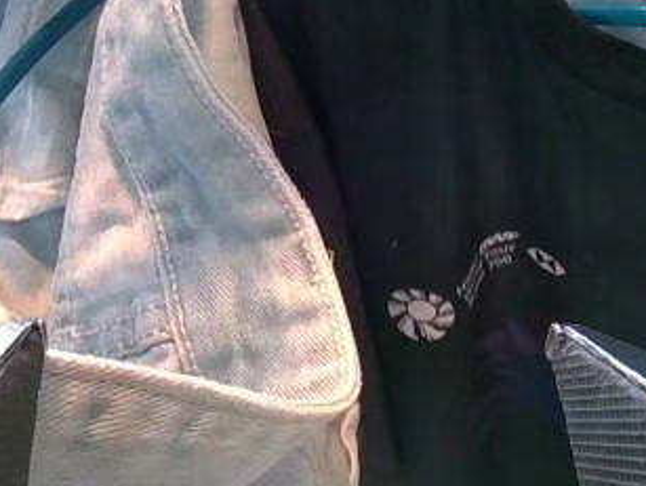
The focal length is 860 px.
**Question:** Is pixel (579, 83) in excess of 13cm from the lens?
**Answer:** Yes

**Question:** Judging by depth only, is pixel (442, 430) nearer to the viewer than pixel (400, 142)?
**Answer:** No

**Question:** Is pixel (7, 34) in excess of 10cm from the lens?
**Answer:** Yes

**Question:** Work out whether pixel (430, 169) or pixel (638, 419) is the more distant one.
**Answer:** Pixel (430, 169)

